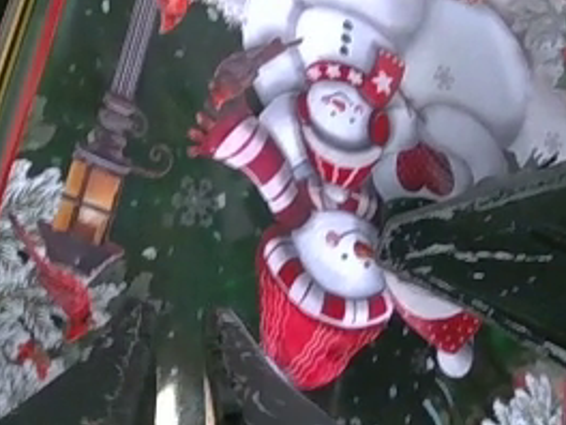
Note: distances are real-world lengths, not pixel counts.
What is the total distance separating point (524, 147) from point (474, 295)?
0.07m

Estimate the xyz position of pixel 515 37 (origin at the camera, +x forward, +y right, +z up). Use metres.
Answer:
(0.247, 0.066, 0.050)

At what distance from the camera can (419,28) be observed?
22.9cm

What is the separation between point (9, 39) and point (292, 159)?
0.236ft

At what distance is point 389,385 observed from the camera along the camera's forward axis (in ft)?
0.68

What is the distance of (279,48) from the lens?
0.21m

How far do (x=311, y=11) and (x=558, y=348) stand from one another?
9.9cm

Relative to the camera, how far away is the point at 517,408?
22.7 centimetres

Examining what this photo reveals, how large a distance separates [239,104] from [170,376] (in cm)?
6.5

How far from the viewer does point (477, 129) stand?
0.23m

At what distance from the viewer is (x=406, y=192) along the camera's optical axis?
8.64 inches

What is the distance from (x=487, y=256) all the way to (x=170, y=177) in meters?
0.07

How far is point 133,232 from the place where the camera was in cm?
17.7

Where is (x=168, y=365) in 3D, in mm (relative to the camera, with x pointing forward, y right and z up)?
(175, -24, -32)

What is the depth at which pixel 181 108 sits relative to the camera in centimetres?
18.8

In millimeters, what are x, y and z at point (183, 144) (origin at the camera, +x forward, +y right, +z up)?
(187, -23, 15)

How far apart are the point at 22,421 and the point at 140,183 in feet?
0.32

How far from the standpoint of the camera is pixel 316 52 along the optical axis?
211mm
